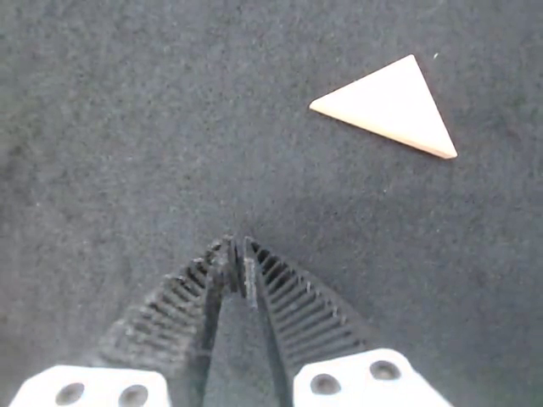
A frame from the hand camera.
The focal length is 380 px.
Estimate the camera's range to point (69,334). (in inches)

5.3 in.

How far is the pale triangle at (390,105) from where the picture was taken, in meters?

It's roughly 0.123 m from the lens.

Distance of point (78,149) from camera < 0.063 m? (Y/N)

N.

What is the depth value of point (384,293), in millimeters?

It's about 135 mm away.

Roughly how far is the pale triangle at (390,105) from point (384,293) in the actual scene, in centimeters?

Close to 6.4 cm.

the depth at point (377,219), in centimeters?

Somewhere near 13.2 cm.

